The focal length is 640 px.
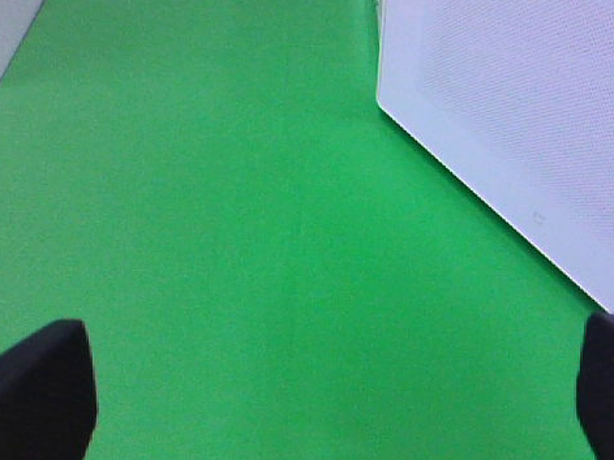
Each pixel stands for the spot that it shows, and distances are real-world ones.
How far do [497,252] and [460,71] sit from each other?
0.125 meters

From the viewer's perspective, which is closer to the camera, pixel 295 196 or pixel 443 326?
pixel 443 326

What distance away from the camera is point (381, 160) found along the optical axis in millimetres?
491

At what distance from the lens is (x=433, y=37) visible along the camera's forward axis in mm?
417

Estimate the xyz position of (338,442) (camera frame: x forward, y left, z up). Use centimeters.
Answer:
(36.1, -1.7, -11.6)

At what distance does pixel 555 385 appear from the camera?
1.232 ft

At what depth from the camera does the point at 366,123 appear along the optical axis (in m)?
0.519

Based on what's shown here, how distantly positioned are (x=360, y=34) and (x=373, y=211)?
8.43 inches

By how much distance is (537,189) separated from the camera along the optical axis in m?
0.399

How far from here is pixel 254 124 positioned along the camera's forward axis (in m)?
0.523

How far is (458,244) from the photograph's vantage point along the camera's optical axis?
0.440 m

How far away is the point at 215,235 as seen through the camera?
45.4cm

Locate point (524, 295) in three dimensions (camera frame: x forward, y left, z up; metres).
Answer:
(0.413, -0.141, -0.042)

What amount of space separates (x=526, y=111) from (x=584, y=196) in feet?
0.197

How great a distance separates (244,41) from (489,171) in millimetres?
278

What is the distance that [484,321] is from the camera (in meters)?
0.403

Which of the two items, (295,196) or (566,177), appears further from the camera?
(295,196)

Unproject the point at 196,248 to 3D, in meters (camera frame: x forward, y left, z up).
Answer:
(0.448, 0.076, -0.012)

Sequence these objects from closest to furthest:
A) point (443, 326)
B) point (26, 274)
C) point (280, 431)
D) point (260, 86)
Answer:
point (280, 431) < point (443, 326) < point (26, 274) < point (260, 86)

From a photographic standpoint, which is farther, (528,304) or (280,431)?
(528,304)

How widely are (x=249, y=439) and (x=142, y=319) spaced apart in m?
0.105

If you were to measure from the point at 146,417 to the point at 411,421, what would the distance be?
14.9cm

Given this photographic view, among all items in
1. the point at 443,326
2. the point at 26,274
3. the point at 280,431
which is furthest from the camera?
the point at 26,274
